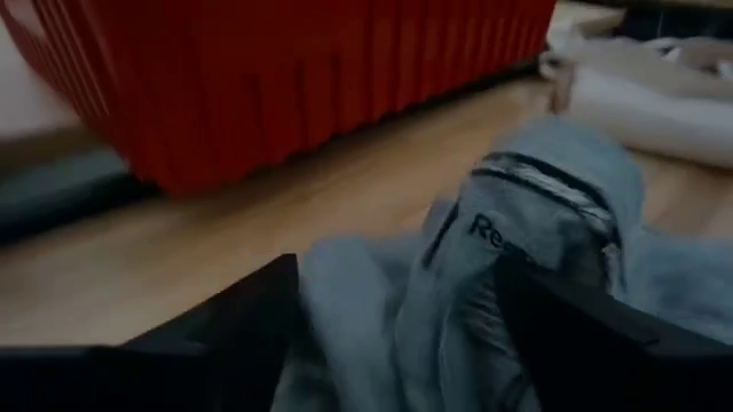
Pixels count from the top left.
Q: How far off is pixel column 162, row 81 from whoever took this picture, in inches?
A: 7.3
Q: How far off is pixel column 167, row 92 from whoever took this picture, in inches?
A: 7.4
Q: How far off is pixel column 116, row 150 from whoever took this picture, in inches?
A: 9.5
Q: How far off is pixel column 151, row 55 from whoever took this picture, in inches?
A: 7.0
